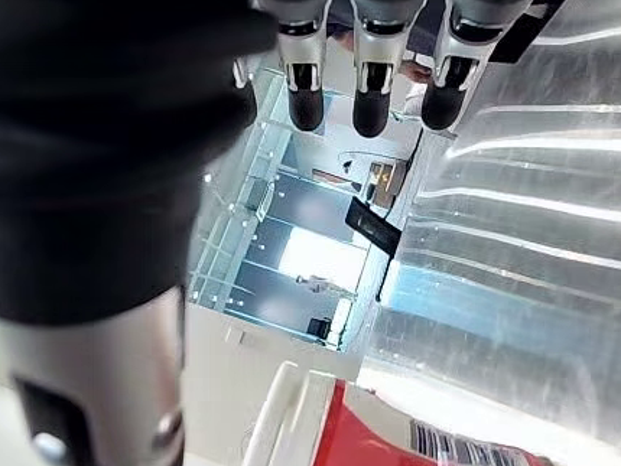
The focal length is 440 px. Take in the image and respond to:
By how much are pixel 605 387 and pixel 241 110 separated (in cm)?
15.6

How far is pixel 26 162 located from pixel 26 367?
0.108ft

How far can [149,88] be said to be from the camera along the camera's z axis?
0.048m

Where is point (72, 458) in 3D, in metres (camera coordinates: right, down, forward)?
(-0.037, 0.035, 0.069)

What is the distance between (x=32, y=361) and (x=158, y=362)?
0.67 inches

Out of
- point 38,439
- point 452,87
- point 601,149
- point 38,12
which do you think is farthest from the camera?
point 601,149

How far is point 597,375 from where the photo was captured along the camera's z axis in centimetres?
15.5

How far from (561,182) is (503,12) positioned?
0.124 meters

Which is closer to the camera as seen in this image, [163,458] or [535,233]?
[163,458]

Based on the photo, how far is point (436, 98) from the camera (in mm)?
154

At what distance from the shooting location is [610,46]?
0.610 ft

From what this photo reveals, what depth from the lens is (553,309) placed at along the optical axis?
0.186 metres

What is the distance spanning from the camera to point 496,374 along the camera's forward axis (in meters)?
0.220

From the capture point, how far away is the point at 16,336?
0.060m

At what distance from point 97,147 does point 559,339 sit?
187 millimetres

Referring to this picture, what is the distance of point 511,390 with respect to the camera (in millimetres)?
203

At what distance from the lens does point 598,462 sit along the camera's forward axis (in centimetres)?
14.6

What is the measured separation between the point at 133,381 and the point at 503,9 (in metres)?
0.109

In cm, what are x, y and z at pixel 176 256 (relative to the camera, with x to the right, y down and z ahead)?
(-2.0, 0.3, 6.4)

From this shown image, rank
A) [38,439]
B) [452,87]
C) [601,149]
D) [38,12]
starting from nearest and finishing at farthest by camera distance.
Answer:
[38,12], [38,439], [452,87], [601,149]

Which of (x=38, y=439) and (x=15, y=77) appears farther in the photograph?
(x=38, y=439)

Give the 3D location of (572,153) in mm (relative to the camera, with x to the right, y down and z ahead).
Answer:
(117, -36, 196)

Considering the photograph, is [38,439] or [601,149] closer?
[38,439]
